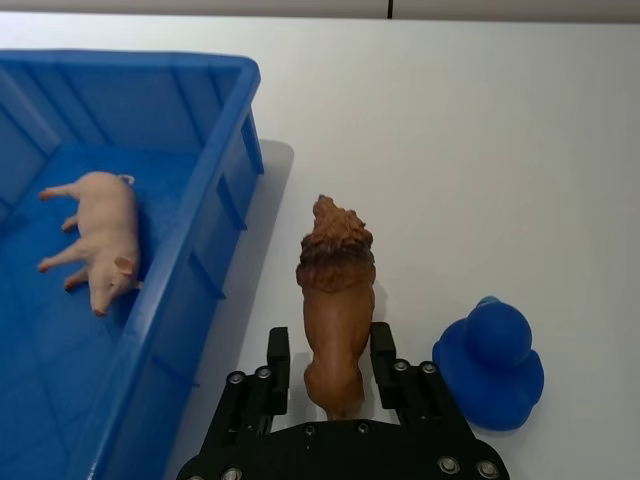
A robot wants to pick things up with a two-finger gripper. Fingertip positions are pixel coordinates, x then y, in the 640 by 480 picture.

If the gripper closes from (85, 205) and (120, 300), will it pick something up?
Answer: No

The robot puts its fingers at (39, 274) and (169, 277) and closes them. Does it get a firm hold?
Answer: Yes

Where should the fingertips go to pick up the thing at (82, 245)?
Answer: [[32, 277], [166, 222]]

